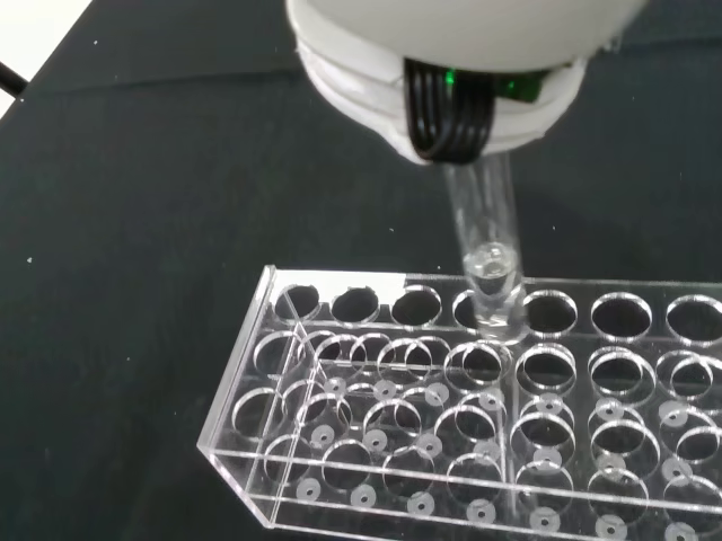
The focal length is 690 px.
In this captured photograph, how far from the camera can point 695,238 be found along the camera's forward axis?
340 millimetres

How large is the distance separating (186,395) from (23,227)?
0.644 ft

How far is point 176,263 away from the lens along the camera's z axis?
401 millimetres

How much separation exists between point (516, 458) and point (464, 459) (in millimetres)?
21

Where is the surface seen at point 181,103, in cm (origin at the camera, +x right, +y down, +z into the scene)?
(-13.5, -12.4, 50.9)

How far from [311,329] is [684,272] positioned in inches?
7.01

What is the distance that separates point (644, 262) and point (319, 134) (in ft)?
0.721

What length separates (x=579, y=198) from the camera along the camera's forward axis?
14.63 inches

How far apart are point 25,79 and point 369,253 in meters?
0.394

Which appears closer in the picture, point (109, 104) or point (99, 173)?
point (99, 173)

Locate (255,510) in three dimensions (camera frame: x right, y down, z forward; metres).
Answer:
(-0.043, 0.095, 0.276)

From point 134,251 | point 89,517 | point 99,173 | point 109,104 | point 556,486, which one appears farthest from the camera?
point 109,104

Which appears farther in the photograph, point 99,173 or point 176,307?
point 99,173

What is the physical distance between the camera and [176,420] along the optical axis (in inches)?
13.03

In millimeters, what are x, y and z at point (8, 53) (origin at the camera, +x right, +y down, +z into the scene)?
(-307, -189, 600)

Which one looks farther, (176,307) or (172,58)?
(172,58)

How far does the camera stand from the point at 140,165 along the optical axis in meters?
0.470

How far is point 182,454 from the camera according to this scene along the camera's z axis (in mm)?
318

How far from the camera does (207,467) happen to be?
31.2cm

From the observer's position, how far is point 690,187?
0.362 m

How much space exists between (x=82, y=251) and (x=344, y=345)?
19.4 centimetres

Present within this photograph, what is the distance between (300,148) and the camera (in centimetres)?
44.8

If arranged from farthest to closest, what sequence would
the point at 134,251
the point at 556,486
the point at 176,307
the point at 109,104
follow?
the point at 109,104, the point at 134,251, the point at 176,307, the point at 556,486
